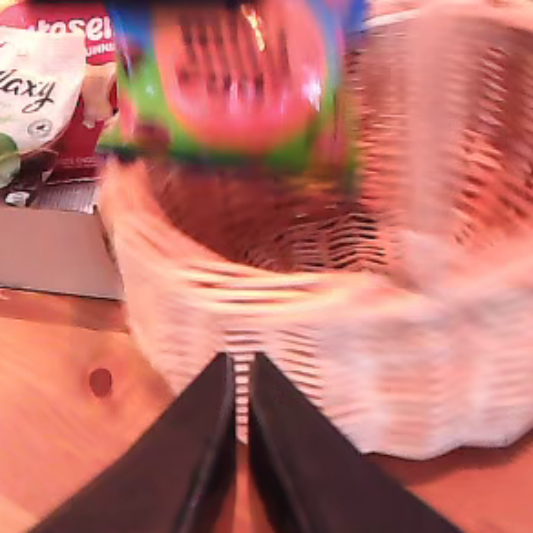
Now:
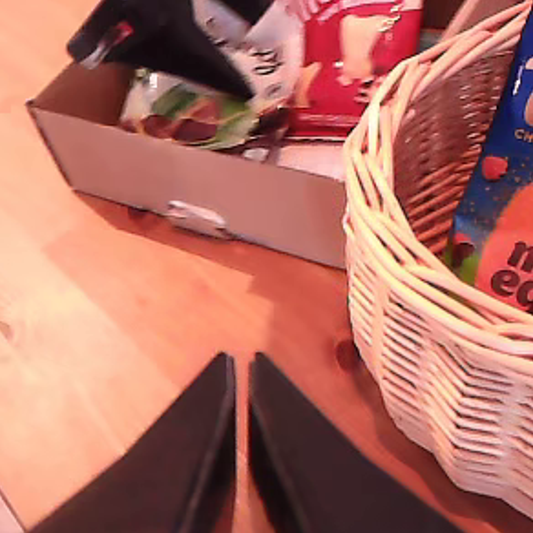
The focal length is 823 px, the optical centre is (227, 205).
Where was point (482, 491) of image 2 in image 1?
hidden
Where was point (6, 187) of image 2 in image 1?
out of view
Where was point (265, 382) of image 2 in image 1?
on the gripper
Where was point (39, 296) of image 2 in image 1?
out of view
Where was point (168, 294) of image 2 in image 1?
out of view
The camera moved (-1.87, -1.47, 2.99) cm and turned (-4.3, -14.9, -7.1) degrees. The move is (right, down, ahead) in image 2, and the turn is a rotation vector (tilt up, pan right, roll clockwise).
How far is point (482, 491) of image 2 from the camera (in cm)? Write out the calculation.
In image 1: hidden, so can't triangulate
Depth by eye ≈ 30.4 cm
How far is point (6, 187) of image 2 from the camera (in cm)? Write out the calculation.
In image 1: out of view, so can't triangulate
Depth by eye ≈ 50.4 cm
